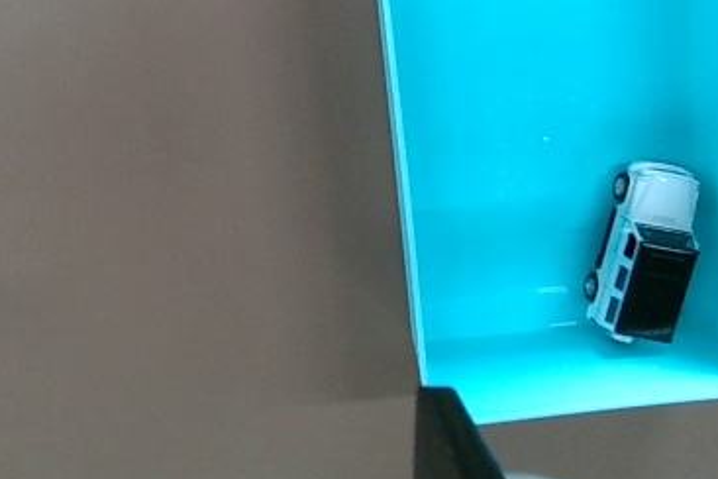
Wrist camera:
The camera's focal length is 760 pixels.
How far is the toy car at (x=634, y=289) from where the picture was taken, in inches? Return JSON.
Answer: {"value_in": 20.8}
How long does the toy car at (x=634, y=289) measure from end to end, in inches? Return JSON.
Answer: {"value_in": 5.1}
